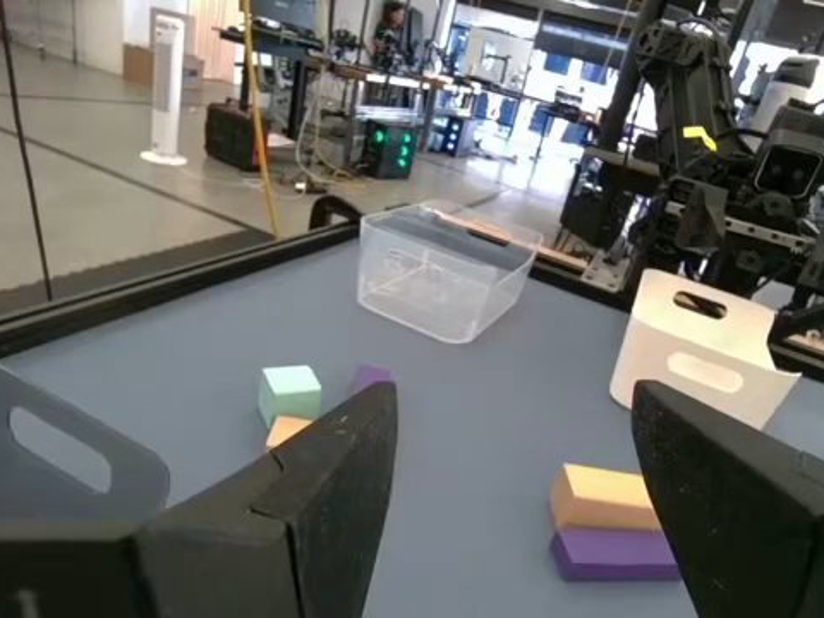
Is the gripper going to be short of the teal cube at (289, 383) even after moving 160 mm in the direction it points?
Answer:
yes
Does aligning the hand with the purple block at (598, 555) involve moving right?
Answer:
yes
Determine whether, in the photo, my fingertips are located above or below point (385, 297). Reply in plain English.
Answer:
The fingertips appear below point (385, 297) in the photo.
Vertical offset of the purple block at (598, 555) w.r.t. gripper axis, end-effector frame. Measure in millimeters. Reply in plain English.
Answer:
In the gripper frame, the vertical correction needed to align with the purple block at (598, 555) is 167 mm down.
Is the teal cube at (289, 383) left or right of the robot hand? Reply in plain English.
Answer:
Relative to the end effector, the teal cube at (289, 383) falls on the left.
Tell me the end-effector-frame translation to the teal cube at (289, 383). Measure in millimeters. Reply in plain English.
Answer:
The hand-frame displacement from the fingertips to the teal cube at (289, 383) is 119 mm left, 104 mm down and 215 mm forward.
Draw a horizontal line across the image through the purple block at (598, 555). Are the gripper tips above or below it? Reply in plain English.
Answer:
In the image, the gripper tips are above the purple block at (598, 555).
